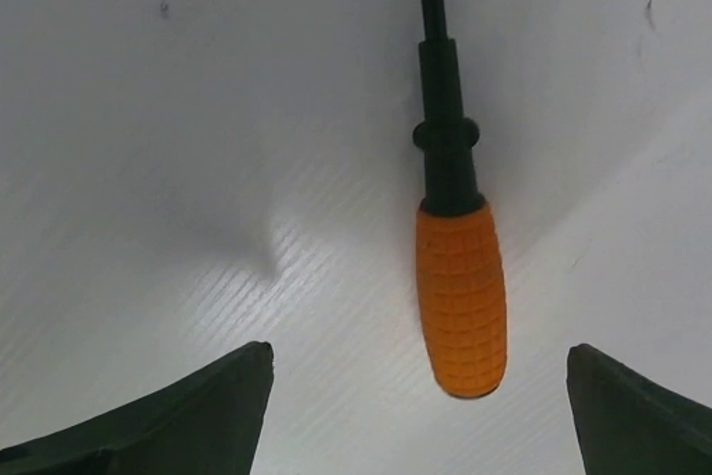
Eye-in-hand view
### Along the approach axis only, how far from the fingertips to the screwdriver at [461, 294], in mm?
Approx. 16mm

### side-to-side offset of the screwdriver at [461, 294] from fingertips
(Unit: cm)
1.2cm to the right

